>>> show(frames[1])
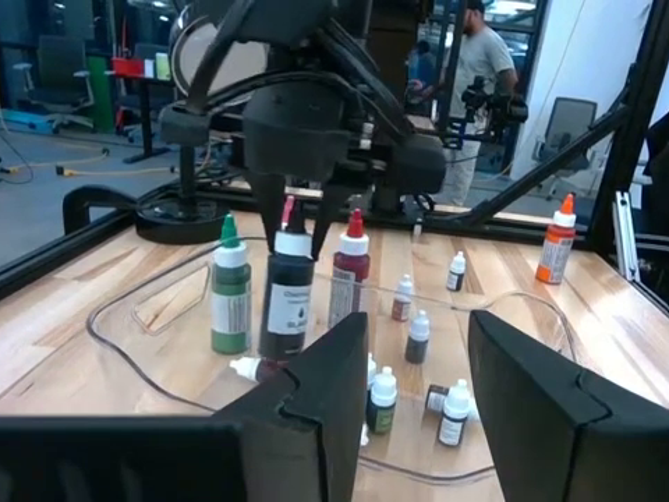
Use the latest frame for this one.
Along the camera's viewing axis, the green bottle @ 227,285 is 38.1 centimetres out.
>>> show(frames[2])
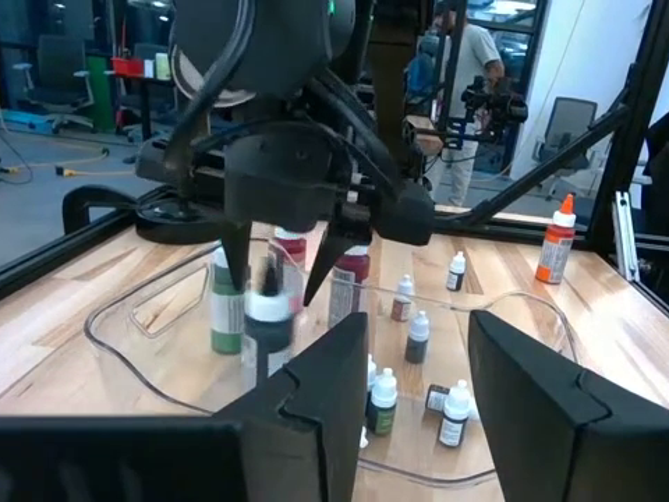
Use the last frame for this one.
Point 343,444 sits 7.4 centimetres from the camera.
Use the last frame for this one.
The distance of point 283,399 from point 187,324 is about 40.6 centimetres.
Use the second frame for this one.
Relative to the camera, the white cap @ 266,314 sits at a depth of 26.6 centimetres.
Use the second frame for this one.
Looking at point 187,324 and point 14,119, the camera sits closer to point 187,324.
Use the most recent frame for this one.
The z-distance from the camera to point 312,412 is 6.2 centimetres.
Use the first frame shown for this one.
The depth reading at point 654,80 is 63.4 centimetres.
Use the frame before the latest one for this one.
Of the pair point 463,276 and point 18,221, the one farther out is point 18,221.
